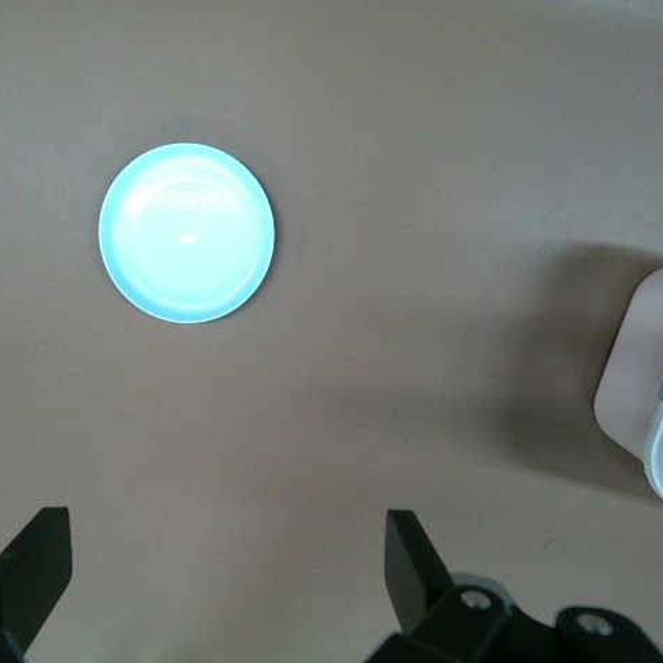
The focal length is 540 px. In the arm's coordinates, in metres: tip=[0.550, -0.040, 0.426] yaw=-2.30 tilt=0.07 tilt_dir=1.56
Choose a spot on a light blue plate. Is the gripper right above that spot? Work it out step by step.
Light blue plate: at (188, 231)
Where the gripper would land: (273, 341)
Offset right in the picture: about -0.088 m
Offset up in the picture: about 0.120 m
Picture right, in the arm's axes = (cos(yaw), sin(yaw)) = (cos(-2.30), sin(-2.30)) = (-0.666, -0.746)
Picture up, in the arm's axes = (-sin(yaw), cos(yaw)) = (0.746, -0.666)
Move = offset right * picture right + offset up * picture up = -0.088 * (-0.666, -0.746) + 0.120 * (0.746, -0.666) = (0.148, -0.014) m
New position = tip + move = (0.550, -0.040) + (0.148, -0.014) = (0.698, -0.054) m
Distance to move = sqrt(0.148^2 + (-0.014)^2) = 0.149 m
Lined up (within 0.02 m)? 0.149 >= 0.02, so no
